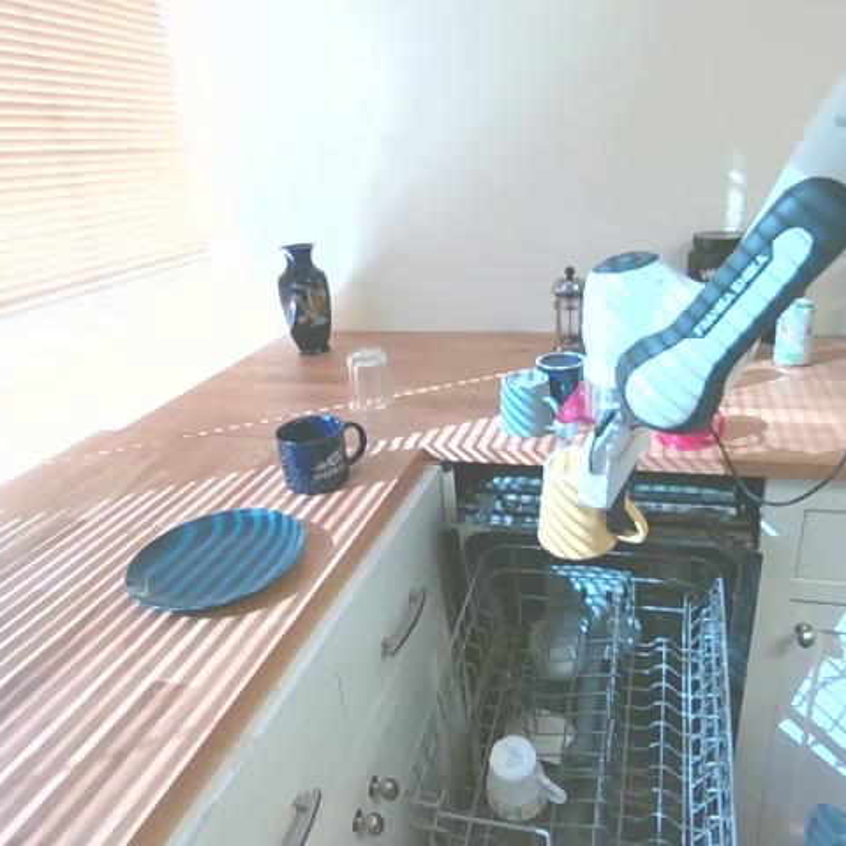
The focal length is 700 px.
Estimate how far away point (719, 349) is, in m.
0.583
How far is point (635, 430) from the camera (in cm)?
81.7
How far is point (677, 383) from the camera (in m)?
0.608
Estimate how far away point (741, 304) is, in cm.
55.9
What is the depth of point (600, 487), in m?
0.760
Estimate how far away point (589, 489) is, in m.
0.768
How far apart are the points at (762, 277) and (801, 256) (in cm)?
3.1
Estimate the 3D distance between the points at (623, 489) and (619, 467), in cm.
7.5
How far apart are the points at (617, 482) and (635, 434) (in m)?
0.067
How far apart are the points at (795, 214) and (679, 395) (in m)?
0.171
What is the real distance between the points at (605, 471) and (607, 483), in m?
0.016
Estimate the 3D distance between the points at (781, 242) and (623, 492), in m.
0.395
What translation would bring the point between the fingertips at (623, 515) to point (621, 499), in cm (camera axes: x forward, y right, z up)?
-3.6, -1.0, 2.4
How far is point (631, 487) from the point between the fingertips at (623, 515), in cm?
4.8
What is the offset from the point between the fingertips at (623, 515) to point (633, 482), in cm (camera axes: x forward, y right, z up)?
-3.1, 0.6, 4.6
